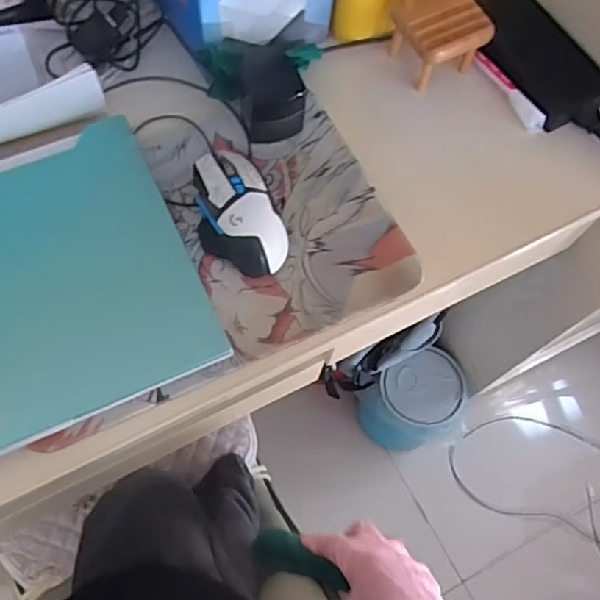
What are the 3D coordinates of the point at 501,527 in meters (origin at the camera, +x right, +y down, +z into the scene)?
(0.431, 0.489, 1.240)

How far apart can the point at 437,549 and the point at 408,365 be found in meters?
0.382

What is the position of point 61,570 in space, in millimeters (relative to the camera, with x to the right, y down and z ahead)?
(-306, 348, 715)

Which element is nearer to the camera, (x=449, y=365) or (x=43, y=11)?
(x=43, y=11)

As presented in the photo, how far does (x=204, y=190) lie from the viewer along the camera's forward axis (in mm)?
504

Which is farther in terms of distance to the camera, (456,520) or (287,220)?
(456,520)

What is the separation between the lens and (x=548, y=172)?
649mm

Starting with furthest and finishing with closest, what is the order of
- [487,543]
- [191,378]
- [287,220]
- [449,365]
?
[487,543]
[449,365]
[287,220]
[191,378]

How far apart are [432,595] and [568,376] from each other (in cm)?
142.7

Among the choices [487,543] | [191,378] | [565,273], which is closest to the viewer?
[191,378]

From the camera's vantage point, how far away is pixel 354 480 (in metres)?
1.201

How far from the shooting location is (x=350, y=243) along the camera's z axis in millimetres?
530

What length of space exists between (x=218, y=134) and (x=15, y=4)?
0.228 m

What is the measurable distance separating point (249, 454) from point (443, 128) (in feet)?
1.584

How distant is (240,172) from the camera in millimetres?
515

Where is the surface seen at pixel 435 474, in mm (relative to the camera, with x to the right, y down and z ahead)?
(292, 378, 1249)

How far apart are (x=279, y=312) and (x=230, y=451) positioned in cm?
36.3

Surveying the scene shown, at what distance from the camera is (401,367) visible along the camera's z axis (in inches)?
43.67

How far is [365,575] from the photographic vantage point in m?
0.430

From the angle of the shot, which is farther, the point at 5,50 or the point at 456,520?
the point at 456,520

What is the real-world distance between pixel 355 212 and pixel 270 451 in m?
0.773

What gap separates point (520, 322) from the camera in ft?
3.346

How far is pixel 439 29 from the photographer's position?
1.877 ft
